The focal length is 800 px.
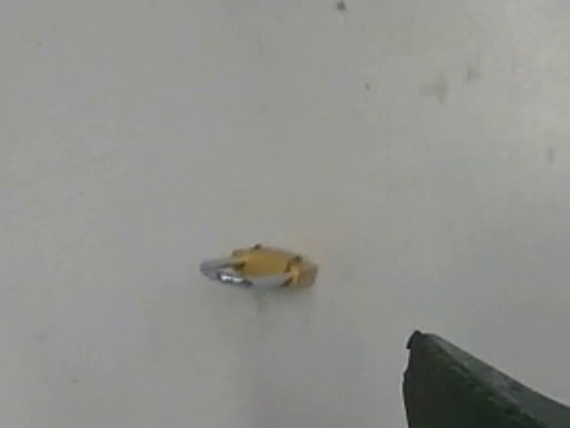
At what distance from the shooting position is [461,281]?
319mm

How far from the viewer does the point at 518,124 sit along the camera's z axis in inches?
12.33

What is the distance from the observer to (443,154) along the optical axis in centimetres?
32.2

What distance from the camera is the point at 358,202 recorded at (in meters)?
0.332

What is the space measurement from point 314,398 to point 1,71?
0.221 m

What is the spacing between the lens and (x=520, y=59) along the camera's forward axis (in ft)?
1.027

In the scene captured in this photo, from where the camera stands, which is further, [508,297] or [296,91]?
[296,91]

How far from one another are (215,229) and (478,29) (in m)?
0.134

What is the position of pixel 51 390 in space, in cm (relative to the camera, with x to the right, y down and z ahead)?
(-11.6, 8.8, 37.9)

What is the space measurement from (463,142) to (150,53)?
0.472ft

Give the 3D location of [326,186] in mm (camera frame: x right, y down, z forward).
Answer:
(16, -11, 336)

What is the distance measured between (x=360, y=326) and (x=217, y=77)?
124 millimetres

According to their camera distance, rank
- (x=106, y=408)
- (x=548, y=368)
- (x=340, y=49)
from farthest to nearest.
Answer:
(x=106, y=408)
(x=340, y=49)
(x=548, y=368)

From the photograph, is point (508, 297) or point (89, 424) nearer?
point (508, 297)

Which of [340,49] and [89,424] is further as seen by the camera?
[89,424]

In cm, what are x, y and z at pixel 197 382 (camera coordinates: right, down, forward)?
(-4.0, 7.6, 35.4)

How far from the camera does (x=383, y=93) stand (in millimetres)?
329

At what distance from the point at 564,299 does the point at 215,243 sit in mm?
143

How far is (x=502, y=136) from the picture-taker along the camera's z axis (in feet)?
1.033

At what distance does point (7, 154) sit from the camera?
387mm

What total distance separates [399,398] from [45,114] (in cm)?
21.1

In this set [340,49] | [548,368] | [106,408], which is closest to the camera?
[548,368]

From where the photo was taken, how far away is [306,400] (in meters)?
0.338
